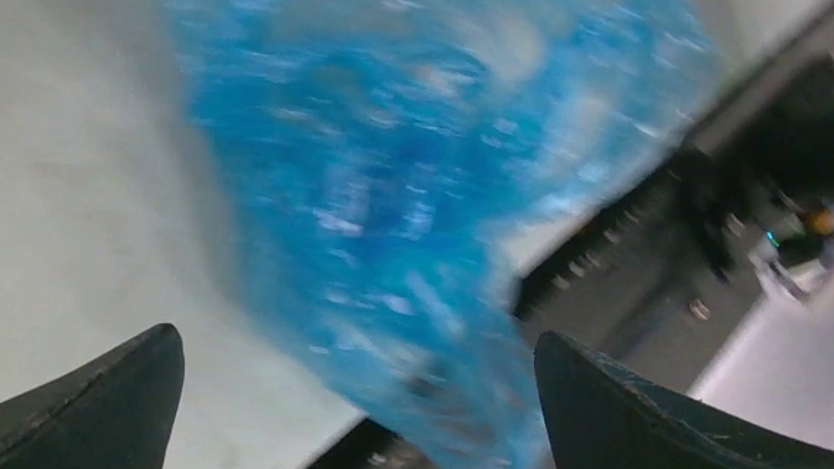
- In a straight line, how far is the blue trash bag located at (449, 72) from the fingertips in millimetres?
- about 125 millimetres
